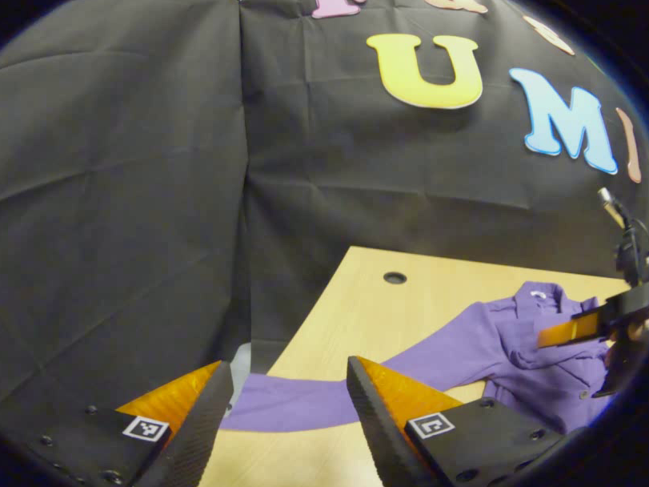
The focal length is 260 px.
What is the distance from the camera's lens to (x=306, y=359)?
0.396 metres

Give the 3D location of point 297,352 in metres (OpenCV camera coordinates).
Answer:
(-0.043, 0.217, 0.413)

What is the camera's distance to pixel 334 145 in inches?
33.57

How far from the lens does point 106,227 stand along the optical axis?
0.458 m

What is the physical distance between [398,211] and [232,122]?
789 millimetres

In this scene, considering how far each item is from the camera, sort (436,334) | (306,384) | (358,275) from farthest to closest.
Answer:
(358,275), (436,334), (306,384)

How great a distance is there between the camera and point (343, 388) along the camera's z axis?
326 mm

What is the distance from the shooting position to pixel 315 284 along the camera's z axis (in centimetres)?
111.2

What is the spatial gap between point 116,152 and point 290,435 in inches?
30.46

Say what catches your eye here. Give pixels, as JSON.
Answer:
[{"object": "garment", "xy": [538, 354]}]

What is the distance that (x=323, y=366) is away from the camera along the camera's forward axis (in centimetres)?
38.1

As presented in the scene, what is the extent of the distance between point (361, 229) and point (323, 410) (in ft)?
2.369

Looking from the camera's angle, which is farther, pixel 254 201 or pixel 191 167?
pixel 254 201

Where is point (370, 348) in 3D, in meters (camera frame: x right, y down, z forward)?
(0.089, 0.212, 0.418)

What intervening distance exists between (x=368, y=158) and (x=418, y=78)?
1.278 feet

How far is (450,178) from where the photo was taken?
709 mm

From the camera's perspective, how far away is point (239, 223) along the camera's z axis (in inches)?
42.13

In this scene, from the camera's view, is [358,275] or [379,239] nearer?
[358,275]
